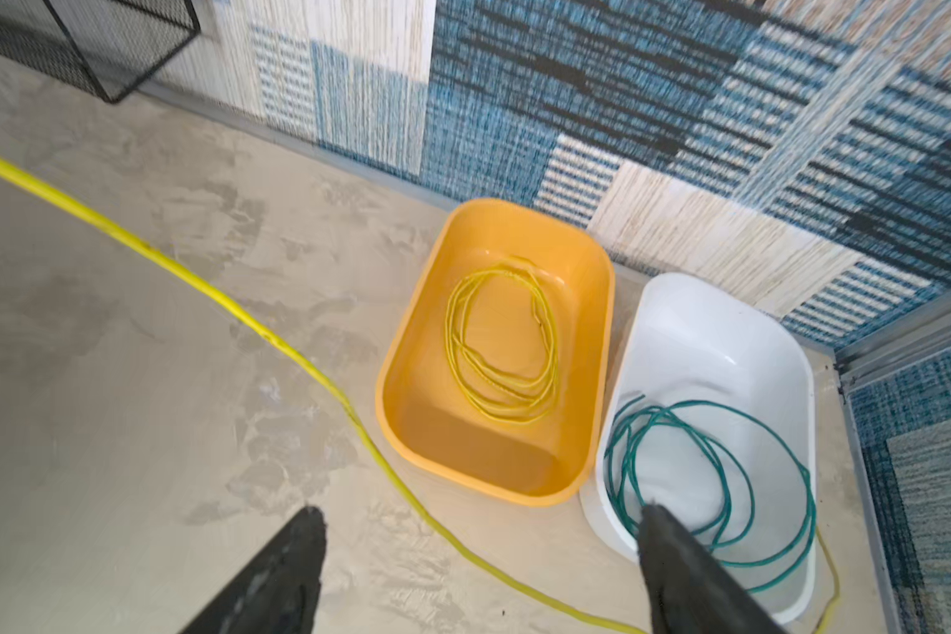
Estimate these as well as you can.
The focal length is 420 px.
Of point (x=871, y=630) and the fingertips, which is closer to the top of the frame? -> The fingertips.
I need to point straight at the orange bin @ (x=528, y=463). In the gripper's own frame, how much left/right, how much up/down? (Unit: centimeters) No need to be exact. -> 4 centimeters right, then 19 centimeters down.
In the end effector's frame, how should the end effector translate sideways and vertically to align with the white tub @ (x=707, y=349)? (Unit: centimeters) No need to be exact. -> 24 centimeters right, then 16 centimeters down.
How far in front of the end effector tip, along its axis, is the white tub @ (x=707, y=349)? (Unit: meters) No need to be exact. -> 0.31 meters.
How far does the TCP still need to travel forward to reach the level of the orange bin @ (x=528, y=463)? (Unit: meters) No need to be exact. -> 0.19 meters.
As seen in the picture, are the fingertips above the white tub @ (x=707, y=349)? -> No.
